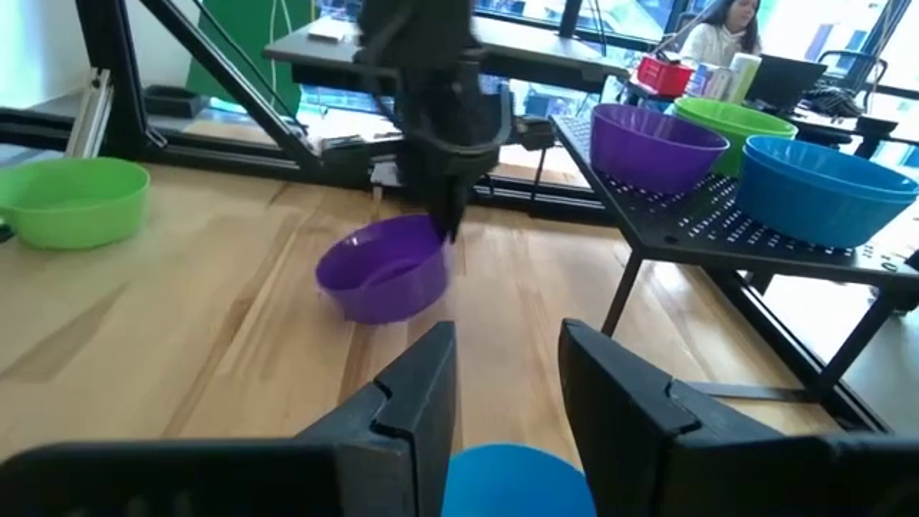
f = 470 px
1. Is the purple plastic bowl at (655, 151) less than 510 mm away from the gripper tips or not?
Yes.
2. How far the fingers are from the blue bowl at (827, 217)? Report lengths in millimeters.
334
